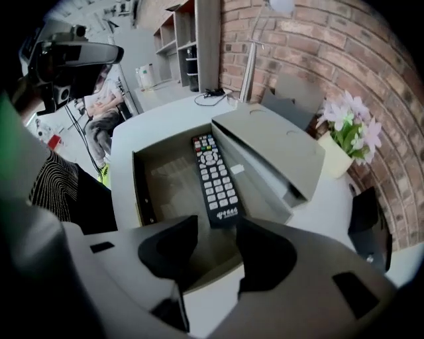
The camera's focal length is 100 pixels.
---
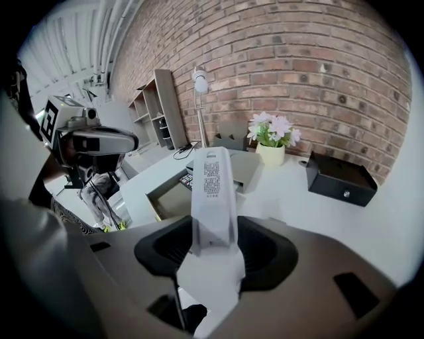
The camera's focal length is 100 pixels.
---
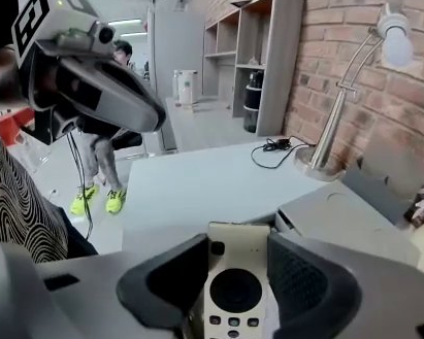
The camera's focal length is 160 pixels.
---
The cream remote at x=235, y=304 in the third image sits nine centimetres from the camera.
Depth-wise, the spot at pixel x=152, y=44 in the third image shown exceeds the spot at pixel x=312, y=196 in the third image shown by ninety-seven centimetres.
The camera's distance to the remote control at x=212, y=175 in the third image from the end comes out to sixteen centimetres.
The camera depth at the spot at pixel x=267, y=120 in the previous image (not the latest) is thirty centimetres.
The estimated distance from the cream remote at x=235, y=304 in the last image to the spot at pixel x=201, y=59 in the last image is one hundred eighty-two centimetres.
